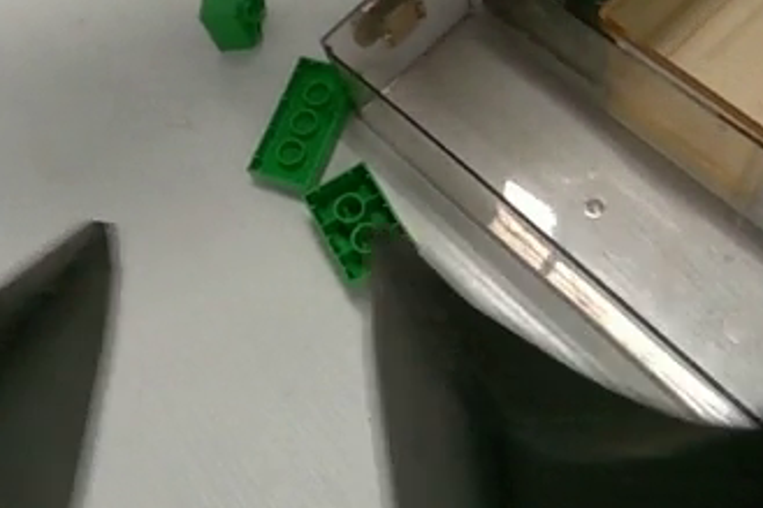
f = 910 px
From the end effector fingertips to the small green lego at (349,205) it is 25.1 centimetres.
